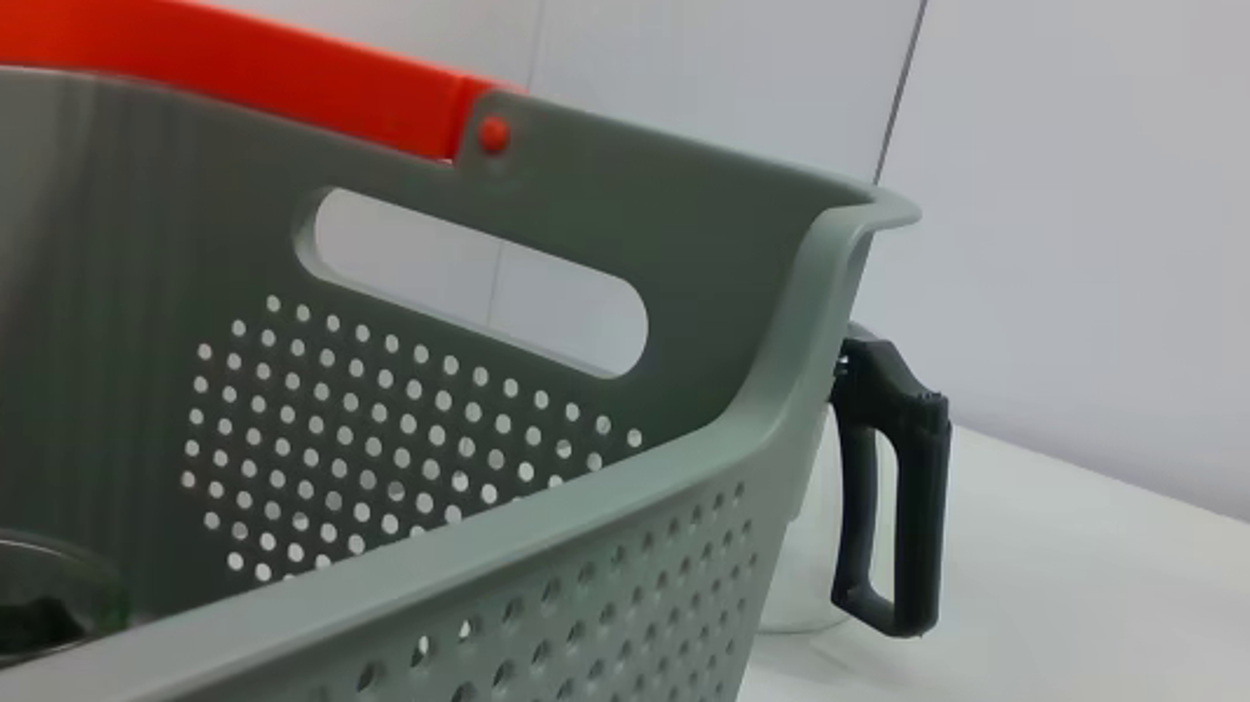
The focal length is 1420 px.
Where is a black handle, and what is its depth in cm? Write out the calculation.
Pixel: (874, 394)
Edge pixels: (890, 342), (890, 635)
Size in the image = 635 − 342 = 293 px
Physical size ≈ 10.7 cm
Depth = focal length × physical size ÷ size in the image = 1420 × 10.7 ÷ 293 = 51.9 cm
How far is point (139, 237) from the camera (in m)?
0.415
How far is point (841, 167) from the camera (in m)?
0.878
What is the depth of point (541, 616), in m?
0.209
